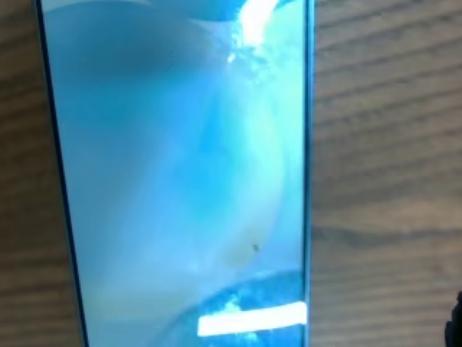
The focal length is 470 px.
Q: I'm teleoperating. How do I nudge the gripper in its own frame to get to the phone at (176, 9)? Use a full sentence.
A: Shift 0.5 cm to the left, 5.3 cm up and 5.9 cm forward.
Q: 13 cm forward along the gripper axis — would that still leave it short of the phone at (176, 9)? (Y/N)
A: N
